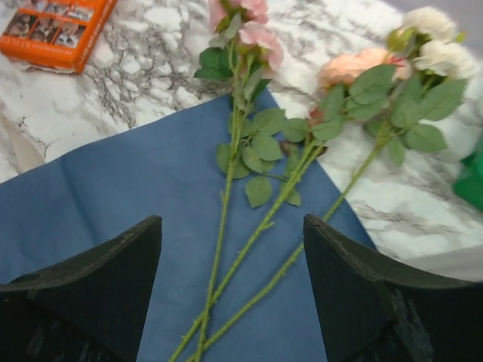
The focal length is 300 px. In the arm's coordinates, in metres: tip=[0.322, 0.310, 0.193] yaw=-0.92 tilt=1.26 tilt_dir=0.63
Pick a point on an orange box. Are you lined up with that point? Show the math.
Orange box: pixel (50, 35)
Going straight down, the gripper lands at: (227, 264)
Error right in the picture ≈ -0.229 m
Error up in the picture ≈ 0.277 m
Picture right, in the arm's axes = (cos(yaw), sin(yaw)) = (cos(-0.92), sin(-0.92)) = (0.606, -0.796)
Picture up, in the arm's axes = (-sin(yaw), cos(yaw)) = (0.796, 0.606)
Move = error right × picture right + error up × picture up = -0.229 × (0.606, -0.796) + 0.277 × (0.796, 0.606) = (0.082, 0.350) m
Target = tip + move = (0.322, 0.310) + (0.082, 0.350) = (0.404, 0.660) m
Distance to move = √(0.082² + 0.350²) = 0.359 m
Lined up (within 0.02 m)? 0.359 ≥ 0.02, so no
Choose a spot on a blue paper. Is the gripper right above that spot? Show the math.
Blue paper: pixel (64, 207)
Going straight down, the gripper lands at: (227, 264)
Error right in the picture ≈ -0.180 m
Error up in the picture ≈ 0.059 m
Picture right, in the arm's axes = (cos(yaw), sin(yaw)) = (cos(-0.92), sin(-0.92)) = (0.606, -0.796)
Picture up, in the arm's axes = (-sin(yaw), cos(yaw)) = (0.796, 0.606)
Move = error right × picture right + error up × picture up = -0.180 × (0.606, -0.796) + 0.059 × (0.796, 0.606) = (-0.062, 0.179) m
Target = tip + move = (0.322, 0.310) + (-0.062, 0.179) = (0.260, 0.489) m
Distance to move = √((-0.062)² + 0.179²) = 0.189 m
Lined up (within 0.02 m)? 0.189 ≥ 0.02, so no
